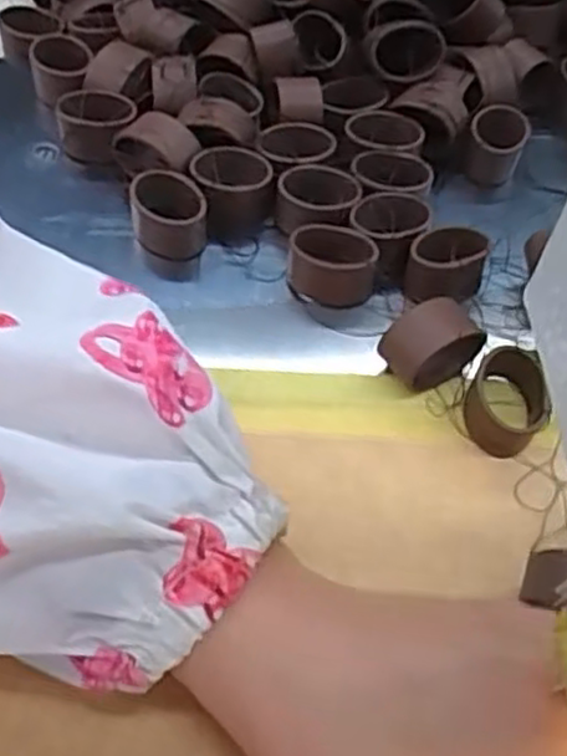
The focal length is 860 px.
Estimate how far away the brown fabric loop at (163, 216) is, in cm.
32.4
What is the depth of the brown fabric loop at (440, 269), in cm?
31.9
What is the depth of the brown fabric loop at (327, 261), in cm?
31.4
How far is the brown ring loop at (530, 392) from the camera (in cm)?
28.2
